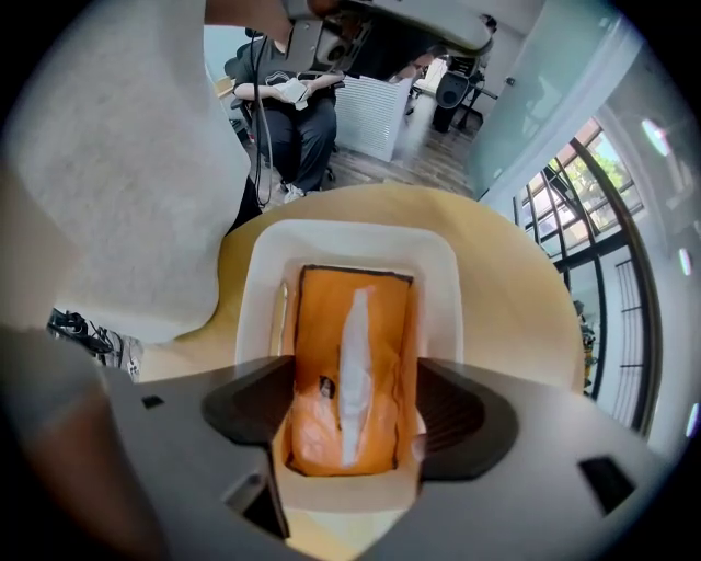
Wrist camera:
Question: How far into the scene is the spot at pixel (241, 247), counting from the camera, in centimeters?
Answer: ~24.5 centimeters.

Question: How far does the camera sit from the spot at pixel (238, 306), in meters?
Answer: ~0.225 meters.

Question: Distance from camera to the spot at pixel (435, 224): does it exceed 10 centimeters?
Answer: Yes.

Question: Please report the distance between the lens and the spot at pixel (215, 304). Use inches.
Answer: ~8.7 inches.

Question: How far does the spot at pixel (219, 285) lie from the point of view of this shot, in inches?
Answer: ~9.1 inches.

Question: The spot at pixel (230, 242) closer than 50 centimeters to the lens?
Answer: Yes.

